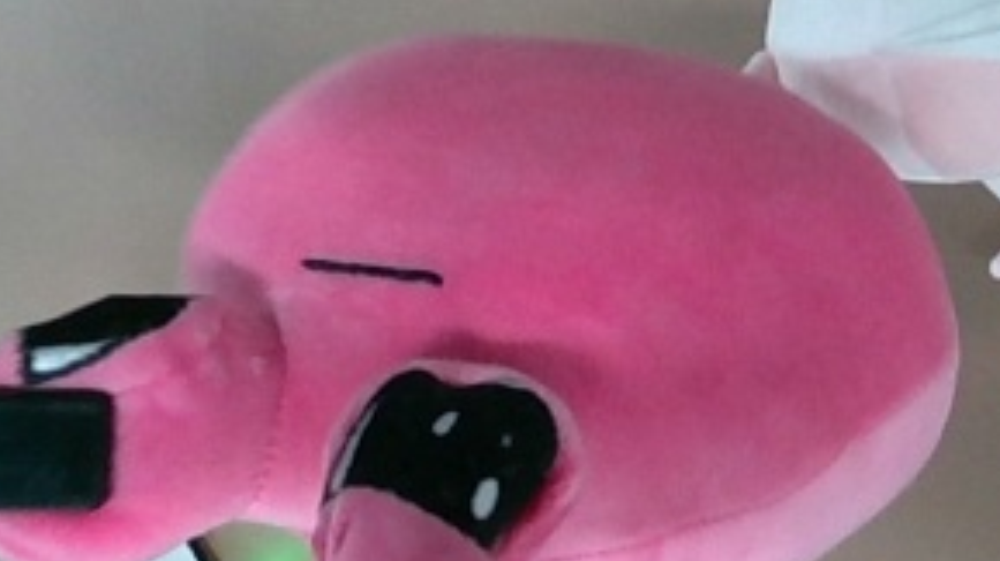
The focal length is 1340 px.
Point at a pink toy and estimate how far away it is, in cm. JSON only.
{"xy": [565, 330], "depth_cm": 26.7}
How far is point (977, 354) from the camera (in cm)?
54.6
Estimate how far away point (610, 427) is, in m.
0.27
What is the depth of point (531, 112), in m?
0.29
